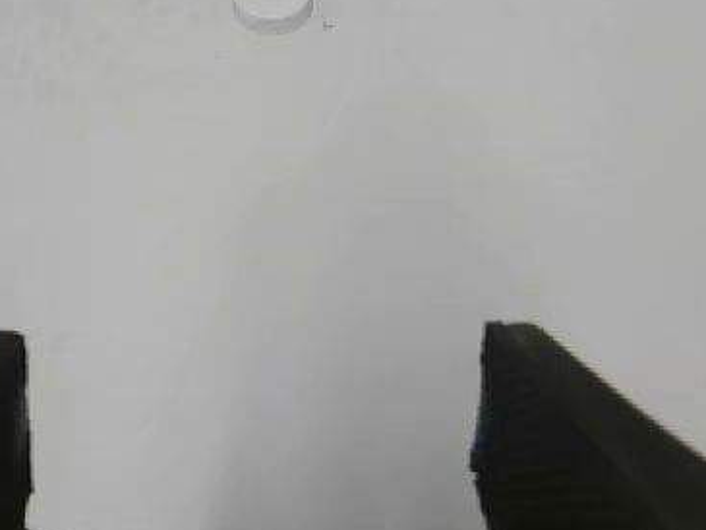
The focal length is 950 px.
Tell me the distance from the camera to the surface at 380,246.
a. 577 mm
b. 274 mm
c. 839 mm
d. 397 mm
d
What's the distance between the surface at 380,246 and the surface at 654,351?
a. 181 mm
b. 294 mm
c. 69 mm
d. 112 mm
d
More than 500 mm between the camera and the surface at 387,387?
a. Yes
b. No
b
Roughly how far is the surface at 391,196 from the surface at 281,293 in the actual scene?
a. 43 mm
b. 27 mm
c. 67 mm
c
what depth is the surface at 281,293 at
a. 384 mm
b. 726 mm
a
